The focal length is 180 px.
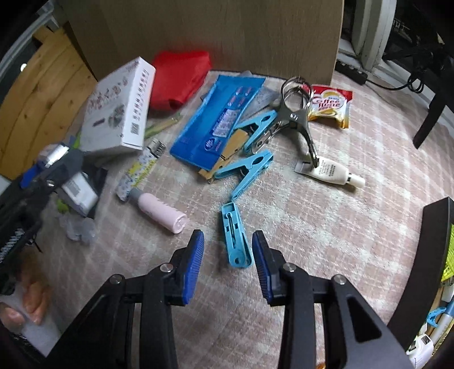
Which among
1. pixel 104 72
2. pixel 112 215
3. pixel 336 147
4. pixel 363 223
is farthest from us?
pixel 104 72

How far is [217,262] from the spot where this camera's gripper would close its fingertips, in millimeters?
31

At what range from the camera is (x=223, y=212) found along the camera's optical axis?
14.6cm

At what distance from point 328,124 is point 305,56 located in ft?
0.278

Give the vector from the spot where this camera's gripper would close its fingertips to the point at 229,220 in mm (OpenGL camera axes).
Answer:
(0, 11, -13)

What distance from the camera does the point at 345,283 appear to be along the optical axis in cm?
6.0

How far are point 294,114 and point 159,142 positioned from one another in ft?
0.489

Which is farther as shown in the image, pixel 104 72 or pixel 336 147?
pixel 104 72

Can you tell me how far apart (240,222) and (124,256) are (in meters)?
0.137

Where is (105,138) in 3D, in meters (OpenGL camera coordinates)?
(-0.147, 0.060, -0.167)

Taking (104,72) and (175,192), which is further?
(104,72)

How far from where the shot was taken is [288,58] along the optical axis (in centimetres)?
15.4

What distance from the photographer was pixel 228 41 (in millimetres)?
165

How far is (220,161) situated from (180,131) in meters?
0.070

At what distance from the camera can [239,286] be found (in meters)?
0.132

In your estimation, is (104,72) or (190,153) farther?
(104,72)

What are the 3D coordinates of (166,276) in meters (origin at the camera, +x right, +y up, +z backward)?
(-0.029, -0.041, -0.071)

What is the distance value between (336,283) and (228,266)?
9.4cm

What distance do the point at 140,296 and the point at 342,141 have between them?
8.01 inches

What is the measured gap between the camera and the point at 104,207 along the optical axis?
0.614 ft

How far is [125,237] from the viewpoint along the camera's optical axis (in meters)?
0.168

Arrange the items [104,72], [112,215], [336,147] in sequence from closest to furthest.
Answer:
[336,147], [112,215], [104,72]

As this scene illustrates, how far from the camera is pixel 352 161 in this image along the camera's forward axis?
13.8 centimetres

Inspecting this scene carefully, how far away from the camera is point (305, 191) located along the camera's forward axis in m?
0.142

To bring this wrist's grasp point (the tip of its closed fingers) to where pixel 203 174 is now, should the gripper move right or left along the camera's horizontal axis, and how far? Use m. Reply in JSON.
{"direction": "left", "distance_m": 0.024}

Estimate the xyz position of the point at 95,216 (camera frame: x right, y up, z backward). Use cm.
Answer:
(-18.2, -3.7, -18.8)

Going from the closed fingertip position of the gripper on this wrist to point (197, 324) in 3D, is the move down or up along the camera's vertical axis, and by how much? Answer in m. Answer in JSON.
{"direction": "down", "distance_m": 0.092}
